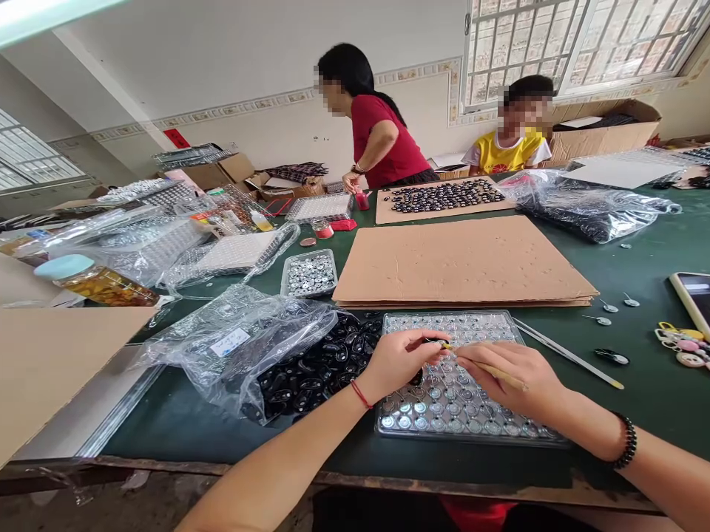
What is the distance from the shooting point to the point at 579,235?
44.8 centimetres

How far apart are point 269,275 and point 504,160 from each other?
128.9 cm

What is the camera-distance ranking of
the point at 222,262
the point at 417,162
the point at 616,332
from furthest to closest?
the point at 417,162
the point at 222,262
the point at 616,332

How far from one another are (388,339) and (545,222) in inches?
21.45

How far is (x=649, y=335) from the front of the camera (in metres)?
0.269

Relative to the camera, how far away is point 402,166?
0.915 metres

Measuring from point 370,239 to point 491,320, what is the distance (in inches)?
13.71

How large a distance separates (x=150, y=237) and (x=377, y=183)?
0.792 metres

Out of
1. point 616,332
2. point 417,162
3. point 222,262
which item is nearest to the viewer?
point 616,332

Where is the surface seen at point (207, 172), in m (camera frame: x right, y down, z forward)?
(-1.102, -0.941, 1.856)

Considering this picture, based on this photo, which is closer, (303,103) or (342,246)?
(342,246)

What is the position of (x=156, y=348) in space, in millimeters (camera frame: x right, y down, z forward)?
(-327, 181, 425)

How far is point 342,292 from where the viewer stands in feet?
1.425

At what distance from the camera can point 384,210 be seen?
2.429ft

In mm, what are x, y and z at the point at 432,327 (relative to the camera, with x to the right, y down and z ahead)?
(120, 126, 346)

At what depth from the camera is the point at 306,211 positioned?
800mm

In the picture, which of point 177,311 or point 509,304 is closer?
point 509,304

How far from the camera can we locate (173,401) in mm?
379

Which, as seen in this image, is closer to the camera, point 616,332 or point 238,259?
point 616,332

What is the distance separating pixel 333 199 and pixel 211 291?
52.8 centimetres

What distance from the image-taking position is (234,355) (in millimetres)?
361

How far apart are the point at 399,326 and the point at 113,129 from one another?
2828mm

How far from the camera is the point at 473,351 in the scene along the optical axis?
209mm
